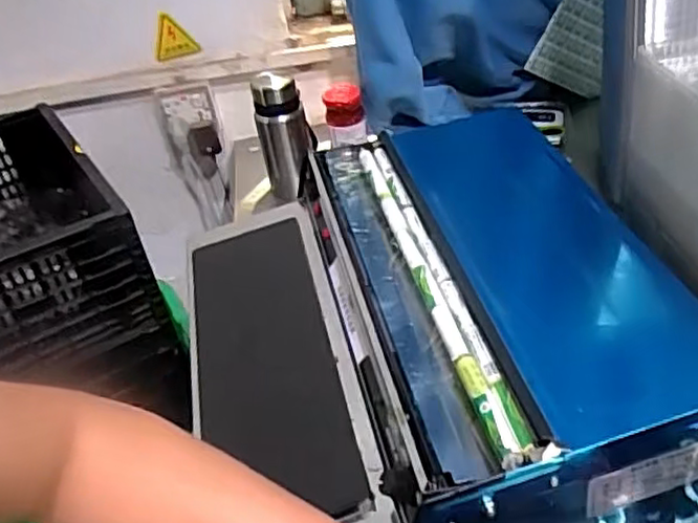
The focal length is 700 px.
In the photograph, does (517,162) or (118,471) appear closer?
(118,471)

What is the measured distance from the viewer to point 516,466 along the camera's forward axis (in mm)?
484

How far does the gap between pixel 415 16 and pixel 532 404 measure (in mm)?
767

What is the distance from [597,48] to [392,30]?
37.3 centimetres

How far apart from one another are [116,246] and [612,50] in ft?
2.781

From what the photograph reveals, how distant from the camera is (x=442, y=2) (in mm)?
1077

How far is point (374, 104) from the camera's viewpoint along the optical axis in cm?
113.4

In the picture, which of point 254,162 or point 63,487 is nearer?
point 63,487

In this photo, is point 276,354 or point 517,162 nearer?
point 517,162

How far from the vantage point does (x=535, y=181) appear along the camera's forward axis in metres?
0.760

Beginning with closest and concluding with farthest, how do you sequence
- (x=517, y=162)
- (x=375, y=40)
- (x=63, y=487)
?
(x=63, y=487) < (x=517, y=162) < (x=375, y=40)

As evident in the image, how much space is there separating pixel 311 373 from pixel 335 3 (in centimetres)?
62.6

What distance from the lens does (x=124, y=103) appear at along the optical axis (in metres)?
1.209

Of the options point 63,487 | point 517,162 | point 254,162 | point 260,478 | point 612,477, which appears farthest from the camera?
point 254,162

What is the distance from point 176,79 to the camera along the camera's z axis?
3.875ft

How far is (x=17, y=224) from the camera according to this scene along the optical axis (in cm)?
120.0

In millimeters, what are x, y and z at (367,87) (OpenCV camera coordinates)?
(32, -281, 1116)

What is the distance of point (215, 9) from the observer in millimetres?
1243

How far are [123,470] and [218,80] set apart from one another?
35.27 inches

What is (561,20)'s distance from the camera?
113.0cm

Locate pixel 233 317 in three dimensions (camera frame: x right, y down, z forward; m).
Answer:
(-0.177, 0.085, 1.139)

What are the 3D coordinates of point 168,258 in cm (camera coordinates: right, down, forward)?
(-34.0, -0.9, 139.9)

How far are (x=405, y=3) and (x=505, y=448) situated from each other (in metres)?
0.798
